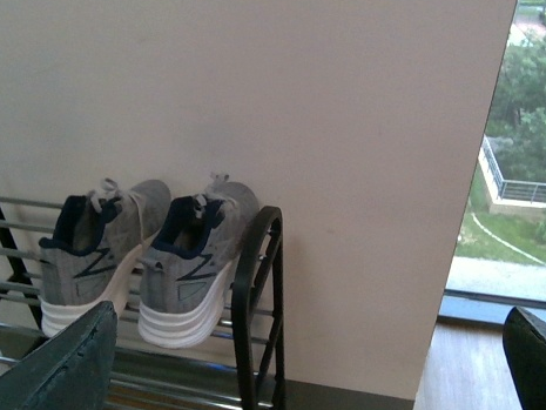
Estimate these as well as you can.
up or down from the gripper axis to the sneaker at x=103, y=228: Down.
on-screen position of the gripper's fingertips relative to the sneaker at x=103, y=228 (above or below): Below.
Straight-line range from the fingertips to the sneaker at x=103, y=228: 0.45 metres.
